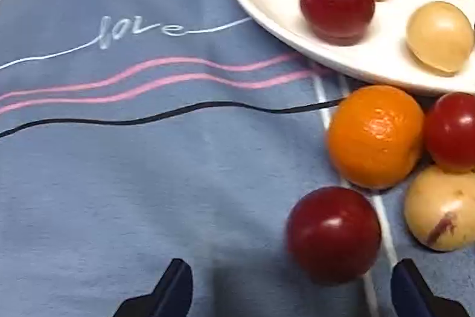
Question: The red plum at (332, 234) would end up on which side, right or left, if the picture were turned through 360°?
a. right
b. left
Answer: a

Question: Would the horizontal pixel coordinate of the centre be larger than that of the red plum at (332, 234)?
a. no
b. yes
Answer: a

